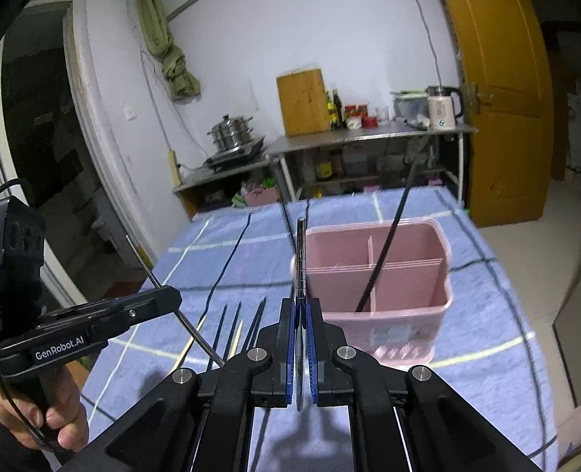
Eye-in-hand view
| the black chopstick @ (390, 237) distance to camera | 8 in |
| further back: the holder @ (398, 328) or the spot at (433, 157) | the spot at (433, 157) |
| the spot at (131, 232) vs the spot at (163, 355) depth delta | 38 in |
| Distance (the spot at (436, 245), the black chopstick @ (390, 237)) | 2 in |
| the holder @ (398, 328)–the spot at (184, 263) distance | 20 in |
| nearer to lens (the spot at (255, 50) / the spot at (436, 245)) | the spot at (436, 245) |
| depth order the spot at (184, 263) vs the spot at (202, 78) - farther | the spot at (202, 78) |
